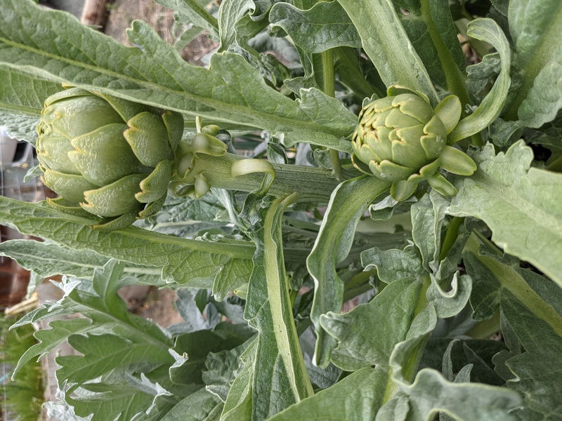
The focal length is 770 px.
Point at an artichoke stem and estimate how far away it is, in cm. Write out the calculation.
Position in the image: (252, 181)
Endpoints: (178, 178), (335, 186)
Size in pixels = sqrt((335 - 178)^2 + (186 - 178)^2) = 157 px
Physical size ≈ 12.1 cm
Distance from the camera = focal length * physical size / size in pixels = 770 * 12.1 / 157 = 59.3 cm
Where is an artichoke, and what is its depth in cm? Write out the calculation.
Position in the image: (107, 155)
Endpoints: (39, 123), (167, 184)
Size in pixels = sqrt((167 - 39)^2 + (184 - 123)^2) = 142 px
Physical size ≈ 9.4 cm
Distance from the camera = focal length * physical size / size in pixels = 770 * 9.4 / 142 = 51.0 cm
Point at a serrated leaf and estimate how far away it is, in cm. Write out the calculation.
Position in the image: (337, 251)
Endpoints: (316, 363), (355, 178)
Size in pixels = sqrt((355 - 316)^2 + (363 - 178)^2) = 189 px
Physical size ≈ 13.0 cm
Distance from the camera = focal length * physical size / size in pixels = 770 * 13.0 / 189 = 53.0 cm
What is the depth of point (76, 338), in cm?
75.3
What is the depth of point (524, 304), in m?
0.604
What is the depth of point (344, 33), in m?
0.580
